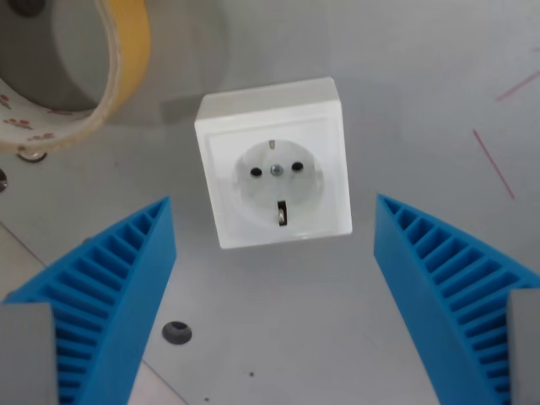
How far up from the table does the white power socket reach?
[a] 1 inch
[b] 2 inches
[b]
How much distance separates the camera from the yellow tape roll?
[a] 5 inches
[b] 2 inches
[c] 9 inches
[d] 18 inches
[c]
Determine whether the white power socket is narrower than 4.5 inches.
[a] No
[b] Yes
[b]
